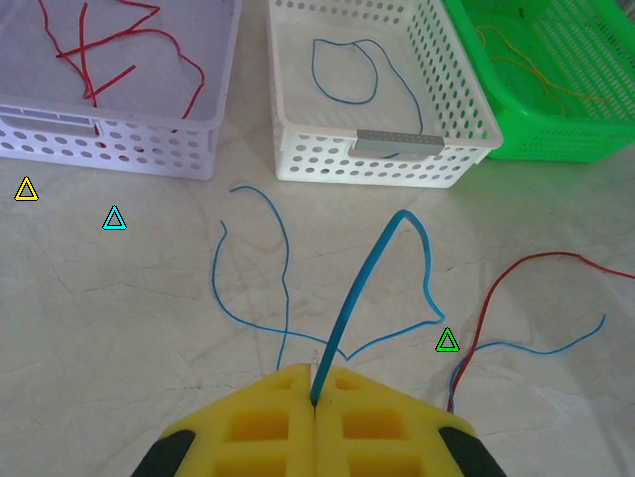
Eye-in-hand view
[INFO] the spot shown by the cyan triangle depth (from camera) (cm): 33
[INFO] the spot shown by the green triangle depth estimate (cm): 34
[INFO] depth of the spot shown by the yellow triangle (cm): 33
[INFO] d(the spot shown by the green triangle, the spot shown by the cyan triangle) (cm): 31
